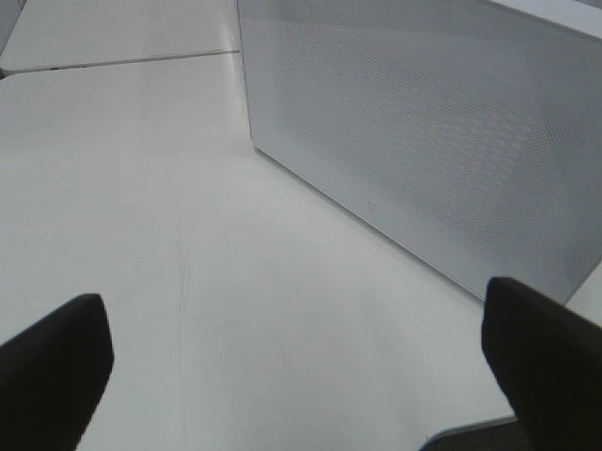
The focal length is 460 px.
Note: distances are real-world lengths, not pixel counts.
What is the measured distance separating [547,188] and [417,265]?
0.16m

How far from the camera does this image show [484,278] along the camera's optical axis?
0.39 meters

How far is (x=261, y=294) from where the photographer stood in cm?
42.1

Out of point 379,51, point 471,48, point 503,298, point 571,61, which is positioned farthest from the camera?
point 379,51

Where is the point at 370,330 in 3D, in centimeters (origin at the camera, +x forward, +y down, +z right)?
(39.5, 10.6, 6.0)

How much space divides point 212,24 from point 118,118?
26.6 cm

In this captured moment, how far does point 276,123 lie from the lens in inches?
19.28

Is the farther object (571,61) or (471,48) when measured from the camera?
(471,48)

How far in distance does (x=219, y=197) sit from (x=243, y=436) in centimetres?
24.4

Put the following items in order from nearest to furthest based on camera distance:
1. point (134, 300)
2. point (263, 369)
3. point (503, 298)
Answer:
point (503, 298)
point (263, 369)
point (134, 300)

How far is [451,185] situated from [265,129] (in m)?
0.23

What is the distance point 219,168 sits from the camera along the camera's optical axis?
53.5 centimetres

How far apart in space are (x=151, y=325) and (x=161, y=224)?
0.12 m

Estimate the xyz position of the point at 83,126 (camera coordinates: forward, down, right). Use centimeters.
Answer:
(59.3, -10.0, -27.4)

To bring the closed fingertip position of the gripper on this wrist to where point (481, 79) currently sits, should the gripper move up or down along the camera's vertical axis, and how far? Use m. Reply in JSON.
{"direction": "up", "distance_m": 0.110}

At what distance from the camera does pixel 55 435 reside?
3.75 inches

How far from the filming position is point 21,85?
658mm

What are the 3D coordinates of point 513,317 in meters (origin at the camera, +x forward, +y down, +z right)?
(0.107, 0.026, 0.049)

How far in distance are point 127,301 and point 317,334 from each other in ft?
0.57

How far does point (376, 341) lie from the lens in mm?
388

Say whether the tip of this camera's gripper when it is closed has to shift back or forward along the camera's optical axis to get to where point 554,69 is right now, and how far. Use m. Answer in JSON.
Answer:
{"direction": "forward", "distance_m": 0.135}

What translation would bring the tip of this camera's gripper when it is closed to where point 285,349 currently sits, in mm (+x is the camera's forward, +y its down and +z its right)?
(264, 88, -11)

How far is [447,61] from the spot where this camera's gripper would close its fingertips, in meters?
0.24

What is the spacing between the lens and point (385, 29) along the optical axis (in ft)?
1.06

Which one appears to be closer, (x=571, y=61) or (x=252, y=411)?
(x=571, y=61)

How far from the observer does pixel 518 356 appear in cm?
10.6

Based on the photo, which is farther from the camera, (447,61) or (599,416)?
(447,61)
